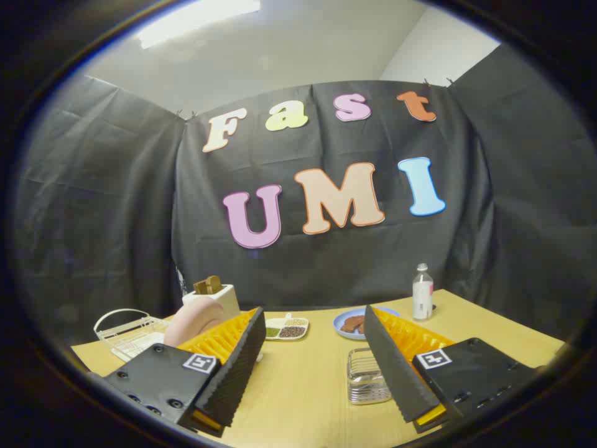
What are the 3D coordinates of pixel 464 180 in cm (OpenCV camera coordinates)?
(76.3, -24.5, 69.3)

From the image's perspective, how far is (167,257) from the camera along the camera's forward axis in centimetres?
98.3

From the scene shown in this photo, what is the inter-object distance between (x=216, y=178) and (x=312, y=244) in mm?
661

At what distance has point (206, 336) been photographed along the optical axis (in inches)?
3.57

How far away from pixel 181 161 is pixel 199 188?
0.315m

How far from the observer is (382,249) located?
0.808 meters

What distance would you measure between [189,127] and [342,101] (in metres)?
1.045

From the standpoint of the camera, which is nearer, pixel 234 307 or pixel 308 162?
pixel 234 307

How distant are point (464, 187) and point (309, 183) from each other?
73.7cm

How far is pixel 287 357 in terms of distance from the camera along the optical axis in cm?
40.1

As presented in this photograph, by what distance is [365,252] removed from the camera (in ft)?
2.706

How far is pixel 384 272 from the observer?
79.3cm

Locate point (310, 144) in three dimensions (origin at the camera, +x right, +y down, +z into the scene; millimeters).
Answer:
(52, -447, 932)

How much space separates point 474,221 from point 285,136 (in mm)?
1051

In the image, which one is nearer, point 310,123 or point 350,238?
point 350,238

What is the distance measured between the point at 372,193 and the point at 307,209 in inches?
11.83

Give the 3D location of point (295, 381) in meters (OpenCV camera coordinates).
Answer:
(-0.017, 0.370, 0.296)

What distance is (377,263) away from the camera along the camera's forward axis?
807 mm

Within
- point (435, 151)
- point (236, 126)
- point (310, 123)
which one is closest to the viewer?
point (435, 151)

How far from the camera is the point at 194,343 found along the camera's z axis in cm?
8.2

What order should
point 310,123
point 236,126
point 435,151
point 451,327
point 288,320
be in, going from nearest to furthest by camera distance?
1. point 451,327
2. point 288,320
3. point 435,151
4. point 310,123
5. point 236,126

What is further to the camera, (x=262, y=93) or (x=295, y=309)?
(x=262, y=93)

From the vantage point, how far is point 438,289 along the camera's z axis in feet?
2.304
